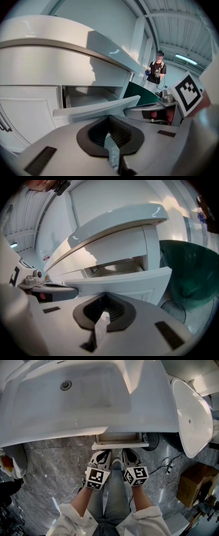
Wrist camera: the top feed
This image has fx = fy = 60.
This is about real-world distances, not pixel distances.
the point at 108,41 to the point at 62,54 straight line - 11.5 centimetres
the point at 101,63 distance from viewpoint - 17.0 centimetres
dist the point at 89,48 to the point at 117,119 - 14.8 centimetres
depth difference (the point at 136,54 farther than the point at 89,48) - 99.4 centimetres
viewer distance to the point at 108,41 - 11.6 centimetres
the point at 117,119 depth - 8.9 centimetres
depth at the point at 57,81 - 10.8 centimetres
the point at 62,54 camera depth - 9.3 centimetres
